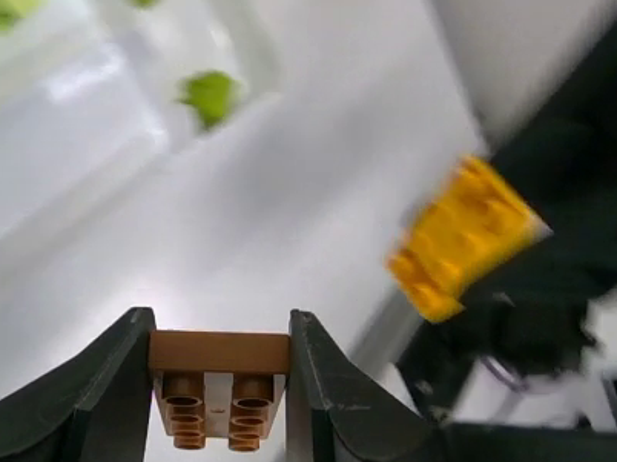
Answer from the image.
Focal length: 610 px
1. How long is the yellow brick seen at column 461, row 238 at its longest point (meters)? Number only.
0.058
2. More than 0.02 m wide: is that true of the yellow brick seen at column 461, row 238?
yes
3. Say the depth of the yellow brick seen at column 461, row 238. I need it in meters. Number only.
0.232
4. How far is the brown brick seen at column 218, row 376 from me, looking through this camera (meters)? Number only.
0.137
